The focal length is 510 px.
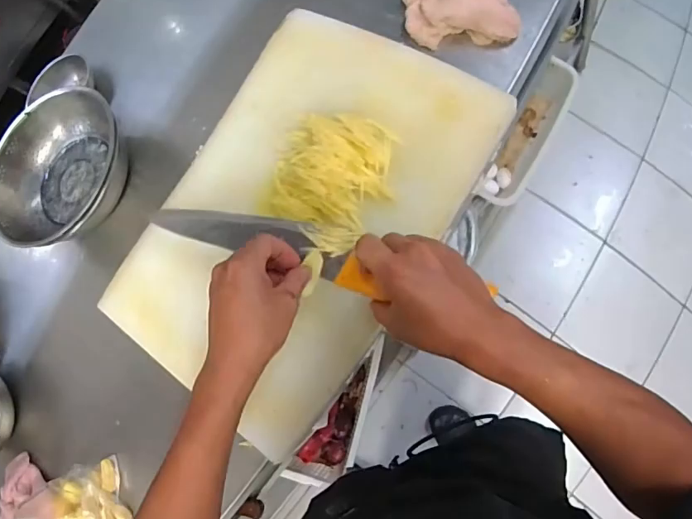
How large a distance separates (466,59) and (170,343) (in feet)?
1.585

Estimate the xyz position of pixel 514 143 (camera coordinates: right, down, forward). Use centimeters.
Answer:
(43.3, -29.7, 121.4)

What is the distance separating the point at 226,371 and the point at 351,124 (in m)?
0.297

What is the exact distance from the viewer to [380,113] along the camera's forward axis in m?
0.539

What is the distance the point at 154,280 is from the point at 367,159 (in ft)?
0.910

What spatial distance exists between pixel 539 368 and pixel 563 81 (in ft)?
3.495

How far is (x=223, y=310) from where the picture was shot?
401mm

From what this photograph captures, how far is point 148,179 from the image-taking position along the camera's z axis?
63.4cm

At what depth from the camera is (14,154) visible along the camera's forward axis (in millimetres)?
613

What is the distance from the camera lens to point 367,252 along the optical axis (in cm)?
40.8

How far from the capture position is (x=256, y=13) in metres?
0.671

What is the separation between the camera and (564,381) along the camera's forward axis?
34.1 cm

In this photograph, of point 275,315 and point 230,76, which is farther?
point 230,76

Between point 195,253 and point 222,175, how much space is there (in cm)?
9.9

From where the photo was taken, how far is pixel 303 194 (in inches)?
21.20

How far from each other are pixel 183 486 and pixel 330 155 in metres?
0.347

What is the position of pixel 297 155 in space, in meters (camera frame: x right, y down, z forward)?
(-0.050, -0.114, 0.547)

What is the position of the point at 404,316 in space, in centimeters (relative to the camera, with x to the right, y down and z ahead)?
(4.6, 4.3, 39.2)

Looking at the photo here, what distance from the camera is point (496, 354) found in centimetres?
35.8
